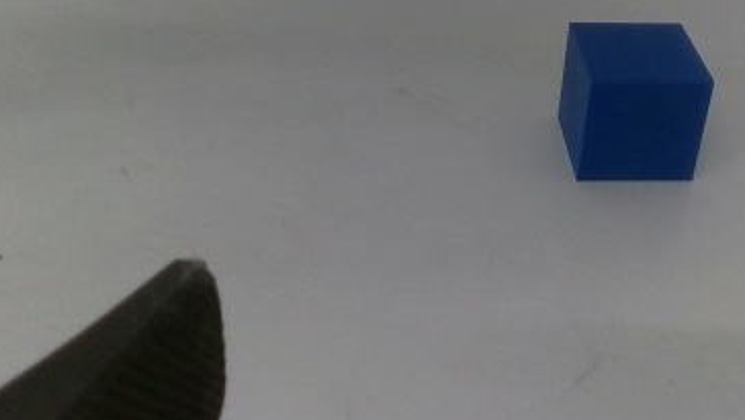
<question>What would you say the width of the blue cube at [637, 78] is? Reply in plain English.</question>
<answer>The span of the blue cube at [637, 78] from edge to edge is 6.5 cm.</answer>
